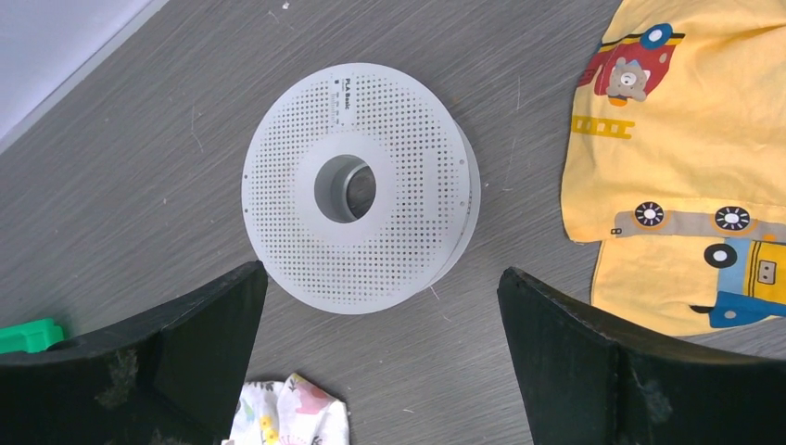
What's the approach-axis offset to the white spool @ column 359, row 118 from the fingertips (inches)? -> 7.3 inches
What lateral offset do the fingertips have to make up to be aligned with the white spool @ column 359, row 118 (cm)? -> left 1.9 centimetres
